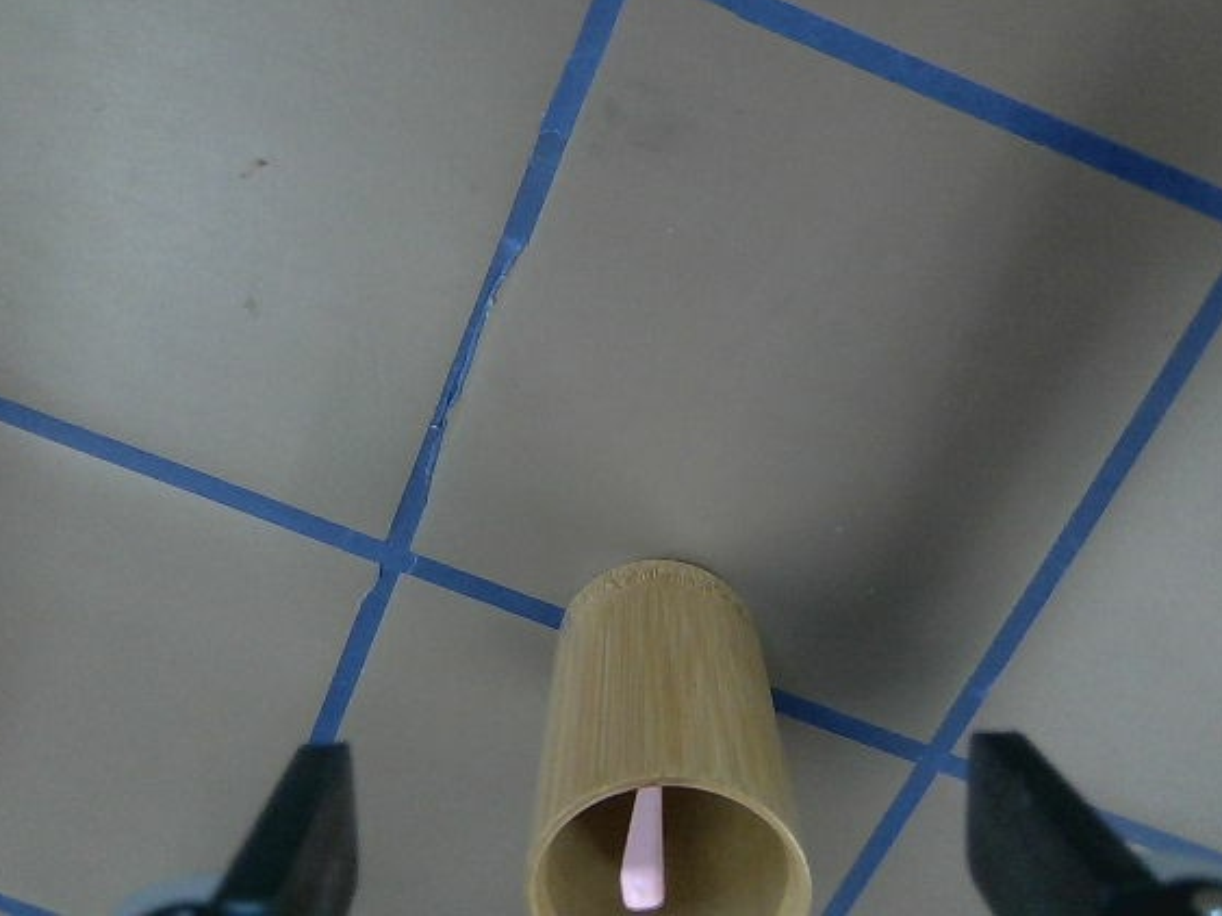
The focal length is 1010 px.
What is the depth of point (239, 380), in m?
0.381
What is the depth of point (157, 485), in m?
0.397
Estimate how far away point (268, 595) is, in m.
0.410
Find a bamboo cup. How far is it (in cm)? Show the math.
Position in the image: (658, 682)
Edges: (545, 738), (778, 738)
Apparent span = 778 - 545 = 233 px
Real span ~ 7.2 cm
Depth = focal length * real span / apparent span = 1010 * 7.2 / 233 = 31.2 cm
